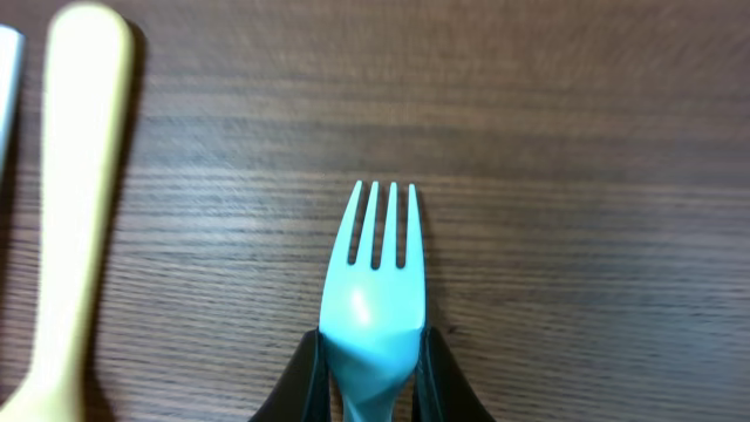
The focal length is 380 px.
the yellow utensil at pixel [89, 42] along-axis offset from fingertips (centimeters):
5.0
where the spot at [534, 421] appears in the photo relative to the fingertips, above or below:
below
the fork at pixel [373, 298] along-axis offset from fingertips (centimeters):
0.9
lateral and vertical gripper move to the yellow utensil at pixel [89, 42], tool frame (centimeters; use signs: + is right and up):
(-8.3, 6.8)
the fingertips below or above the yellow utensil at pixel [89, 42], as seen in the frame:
below
